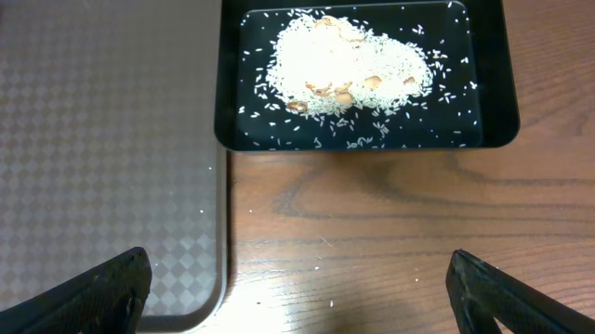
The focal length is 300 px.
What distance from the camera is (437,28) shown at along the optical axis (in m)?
0.32

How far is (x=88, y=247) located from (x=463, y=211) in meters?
0.37

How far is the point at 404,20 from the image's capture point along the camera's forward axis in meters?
0.32

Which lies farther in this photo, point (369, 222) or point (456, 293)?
point (369, 222)

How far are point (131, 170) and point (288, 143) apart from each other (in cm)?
16.8

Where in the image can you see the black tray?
(409, 126)

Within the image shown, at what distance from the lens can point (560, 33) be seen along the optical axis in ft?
1.03

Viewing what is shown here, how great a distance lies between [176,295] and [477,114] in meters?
0.34

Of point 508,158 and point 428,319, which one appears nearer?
point 428,319

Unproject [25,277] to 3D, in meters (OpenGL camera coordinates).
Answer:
(-0.272, -0.114, -0.302)

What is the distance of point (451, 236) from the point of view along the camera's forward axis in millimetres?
284

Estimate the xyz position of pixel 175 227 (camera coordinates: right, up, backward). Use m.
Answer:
(-0.119, -0.062, -0.301)

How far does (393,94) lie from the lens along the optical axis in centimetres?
30.7

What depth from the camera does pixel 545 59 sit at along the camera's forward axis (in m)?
0.31

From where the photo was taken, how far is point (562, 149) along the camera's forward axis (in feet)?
0.95

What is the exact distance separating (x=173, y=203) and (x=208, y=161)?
55 mm

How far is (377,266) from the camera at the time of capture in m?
0.28
